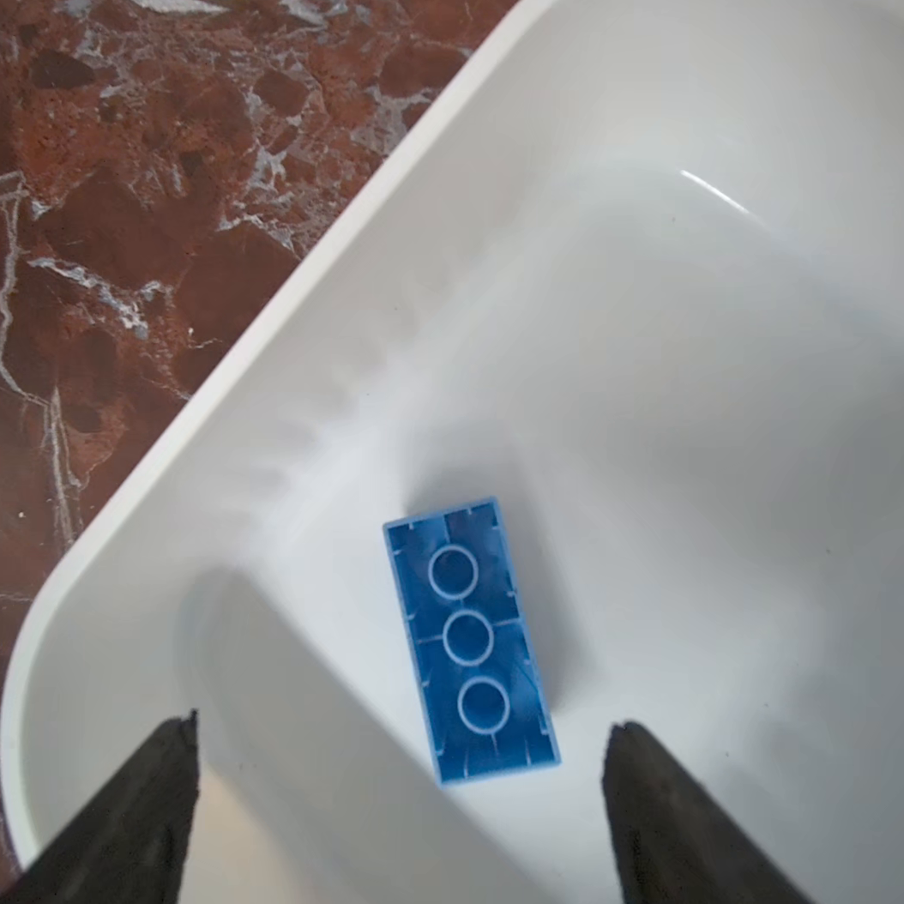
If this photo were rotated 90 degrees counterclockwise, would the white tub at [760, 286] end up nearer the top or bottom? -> Top.
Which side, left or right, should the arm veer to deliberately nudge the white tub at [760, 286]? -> Right.
